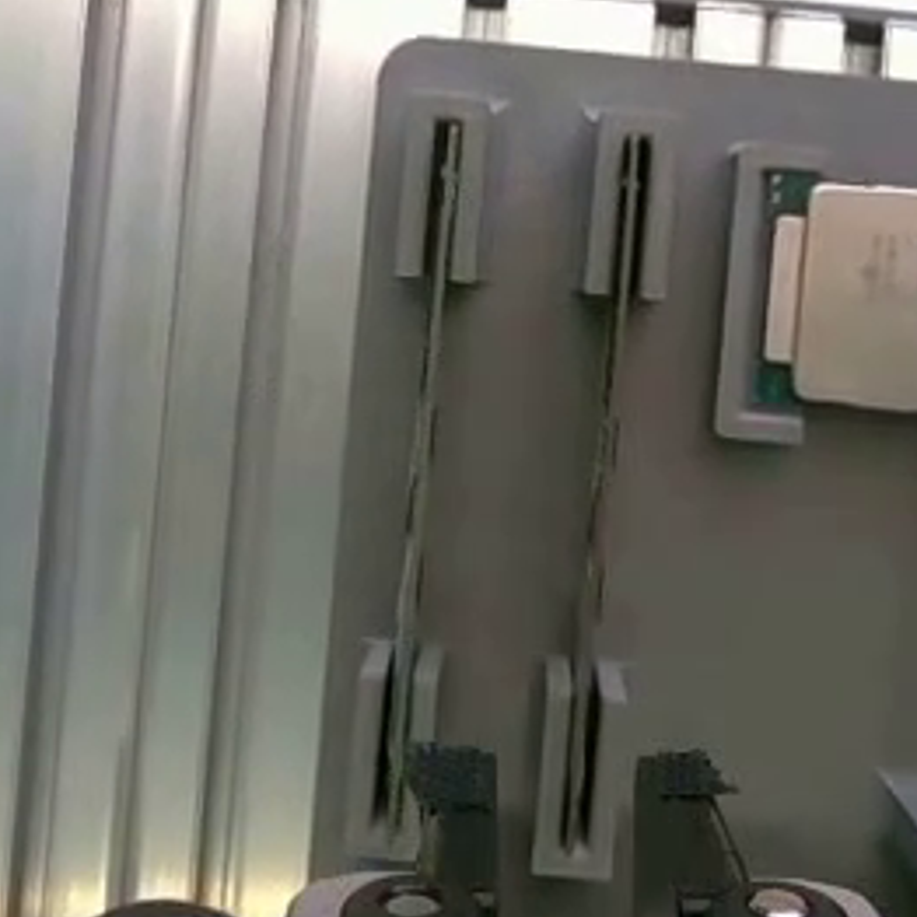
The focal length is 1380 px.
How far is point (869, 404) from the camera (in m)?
0.268
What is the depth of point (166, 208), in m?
0.291
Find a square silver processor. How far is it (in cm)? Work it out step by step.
Position in the image: (901, 260)
Endpoints: (887, 411), (905, 191)
Span in the image = sqrt((905 - 887)^2 + (411 - 191)^2) = 221 px
Real span ≈ 4.3 cm
Depth = focal length * real span / span in the image = 1380 * 4.3 / 221 = 26.9 cm
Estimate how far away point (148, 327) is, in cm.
29.1
